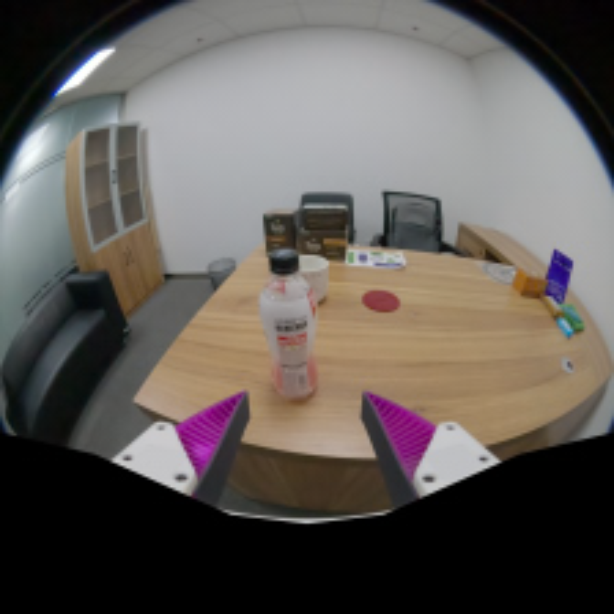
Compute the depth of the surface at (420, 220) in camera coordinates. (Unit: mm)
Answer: 1296
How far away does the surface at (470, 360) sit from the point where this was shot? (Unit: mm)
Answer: 368
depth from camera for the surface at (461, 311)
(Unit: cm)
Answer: 50.2
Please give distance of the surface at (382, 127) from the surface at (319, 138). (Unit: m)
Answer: 0.509
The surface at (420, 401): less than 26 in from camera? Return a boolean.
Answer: True
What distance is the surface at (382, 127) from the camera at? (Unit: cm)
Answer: 138.9
